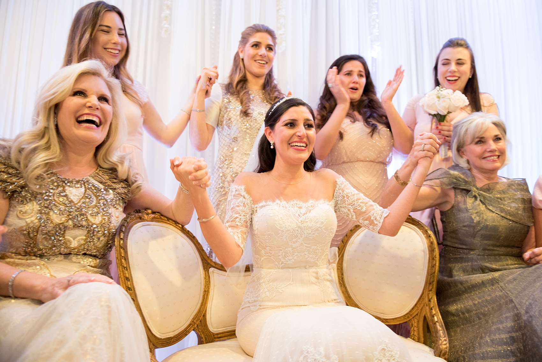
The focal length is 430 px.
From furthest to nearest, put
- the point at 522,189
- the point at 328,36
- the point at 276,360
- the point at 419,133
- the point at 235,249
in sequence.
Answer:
the point at 328,36
the point at 419,133
the point at 522,189
the point at 235,249
the point at 276,360

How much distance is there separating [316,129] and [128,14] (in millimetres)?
1708

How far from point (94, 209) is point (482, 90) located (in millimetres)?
3547

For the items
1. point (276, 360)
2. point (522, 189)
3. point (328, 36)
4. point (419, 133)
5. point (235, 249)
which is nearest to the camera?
point (276, 360)

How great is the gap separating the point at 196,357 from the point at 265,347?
371 millimetres

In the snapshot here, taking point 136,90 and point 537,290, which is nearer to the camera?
point 537,290

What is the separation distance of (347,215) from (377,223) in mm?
154

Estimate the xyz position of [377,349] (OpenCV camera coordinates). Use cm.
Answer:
(35, 56, 142)

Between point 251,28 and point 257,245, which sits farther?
point 251,28

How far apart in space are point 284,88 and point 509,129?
90.3 inches

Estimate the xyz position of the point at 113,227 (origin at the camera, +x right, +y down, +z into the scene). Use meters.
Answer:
(-0.69, 0.20, 1.88)

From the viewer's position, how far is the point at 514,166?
399 centimetres

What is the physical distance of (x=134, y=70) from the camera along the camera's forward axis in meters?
3.17

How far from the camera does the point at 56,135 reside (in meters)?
1.86

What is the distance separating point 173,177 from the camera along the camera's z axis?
3107 millimetres

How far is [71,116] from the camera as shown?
1836 millimetres

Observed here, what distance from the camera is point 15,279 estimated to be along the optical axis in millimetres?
1542

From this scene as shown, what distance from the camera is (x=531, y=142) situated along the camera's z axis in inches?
158

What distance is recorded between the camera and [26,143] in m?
1.78

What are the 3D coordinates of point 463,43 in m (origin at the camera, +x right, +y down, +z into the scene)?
(1.34, -0.95, 2.98)

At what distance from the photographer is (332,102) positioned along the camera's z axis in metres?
2.90

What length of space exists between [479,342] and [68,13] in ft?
11.4
